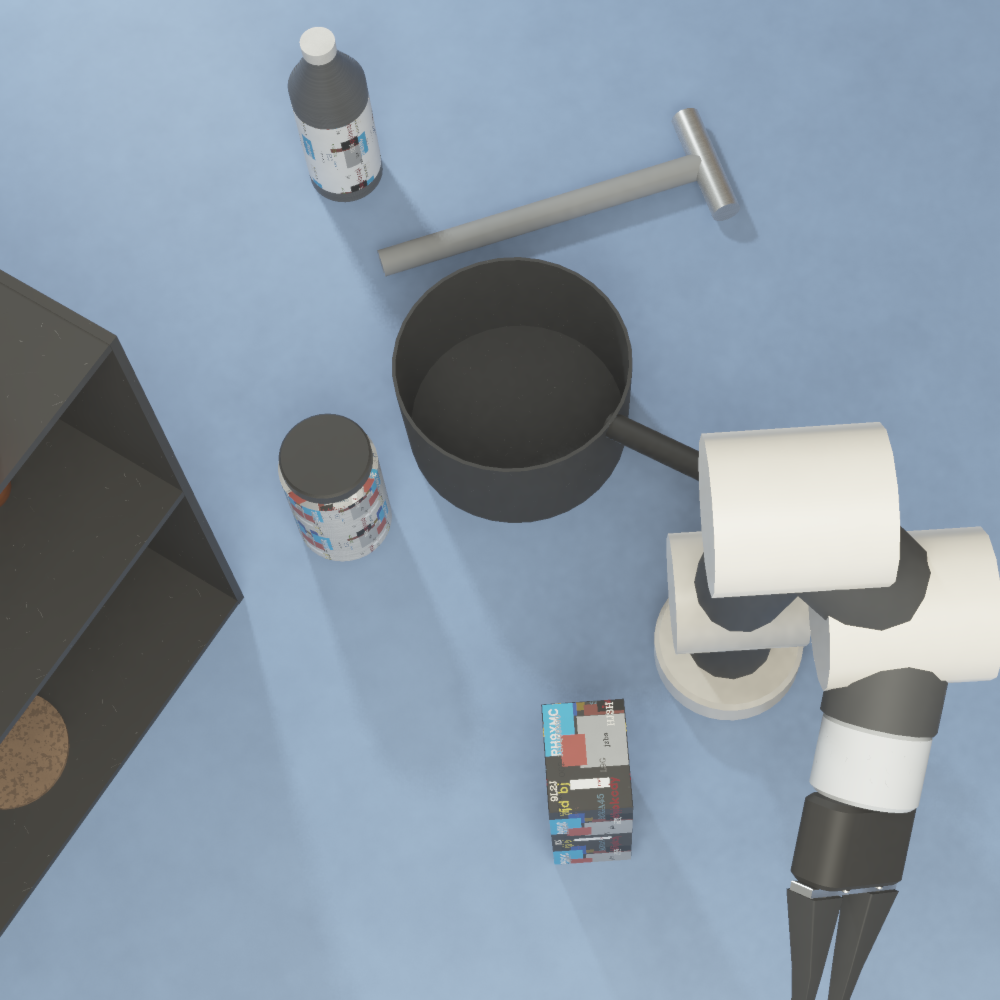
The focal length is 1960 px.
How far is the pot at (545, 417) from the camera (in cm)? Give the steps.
Physical size ≈ 22.2 cm
Endpoints: (505, 258), (569, 510)
Size in pixels = sqrt((569 - 505)^2 + (510 - 258)^2) = 260 px
Depth = focal length * physical size / size in pixels = 1960 * 22.2 / 260 = 167.4 cm
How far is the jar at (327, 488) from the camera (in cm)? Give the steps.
Physical size ≈ 7.9 cm
Endpoints: (288, 502), (381, 471)
Size in pixels = sqrt((381 - 288)^2 + (502 - 471)^2) = 98 px
Depth = focal length * physical size / size in pixels = 1960 * 7.9 / 98 = 158.0 cm
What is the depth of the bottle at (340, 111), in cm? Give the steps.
Physical size ≈ 6.8 cm
Endpoints: (296, 123), (370, 104)
Size in pixels = sqrt((370 - 296)^2 + (123 - 104)^2) = 76 px
Depth = focal length * physical size / size in pixels = 1960 * 6.8 / 76 = 175.4 cm
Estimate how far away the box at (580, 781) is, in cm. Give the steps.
Physical size ≈ 6.0 cm
Endpoints: (547, 784), (630, 778)
Size in pixels = sqrt((630 - 547)^2 + (784 - 778)^2) = 83 px
Depth = focal length * physical size / size in pixels = 1960 * 6.0 / 83 = 141.7 cm
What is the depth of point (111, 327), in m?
1.793
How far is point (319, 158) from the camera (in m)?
1.771
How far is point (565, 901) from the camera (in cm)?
156.4
